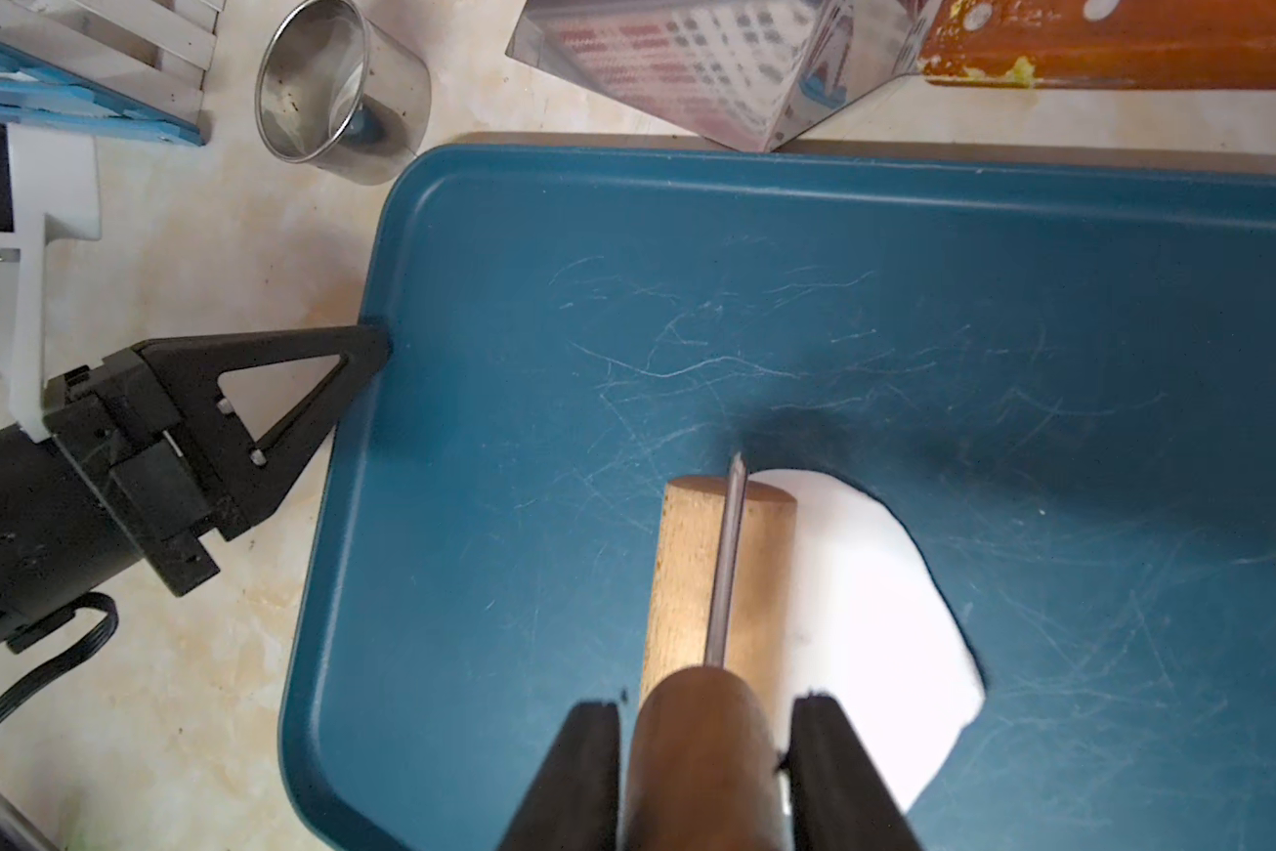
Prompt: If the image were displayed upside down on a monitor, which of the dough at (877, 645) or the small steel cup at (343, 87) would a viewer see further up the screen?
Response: the dough

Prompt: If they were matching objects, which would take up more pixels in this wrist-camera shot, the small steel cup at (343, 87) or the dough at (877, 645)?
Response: the dough

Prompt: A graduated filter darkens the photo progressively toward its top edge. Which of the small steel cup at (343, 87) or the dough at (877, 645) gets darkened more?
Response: the small steel cup

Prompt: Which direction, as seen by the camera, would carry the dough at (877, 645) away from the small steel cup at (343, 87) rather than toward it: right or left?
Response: right

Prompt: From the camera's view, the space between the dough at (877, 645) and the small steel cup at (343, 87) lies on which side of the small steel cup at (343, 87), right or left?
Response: right

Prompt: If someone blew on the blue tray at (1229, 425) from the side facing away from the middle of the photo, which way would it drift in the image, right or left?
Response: left

